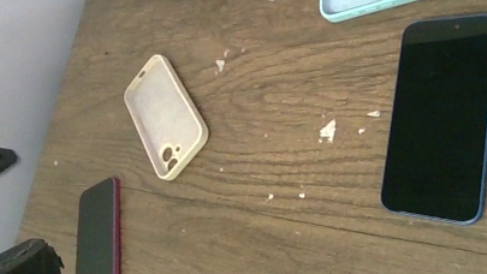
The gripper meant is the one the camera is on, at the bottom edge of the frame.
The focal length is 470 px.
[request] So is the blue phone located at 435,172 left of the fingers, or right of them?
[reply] right
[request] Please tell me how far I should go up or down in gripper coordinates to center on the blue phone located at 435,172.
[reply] 4.3 inches down
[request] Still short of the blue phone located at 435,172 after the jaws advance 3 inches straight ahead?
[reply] yes
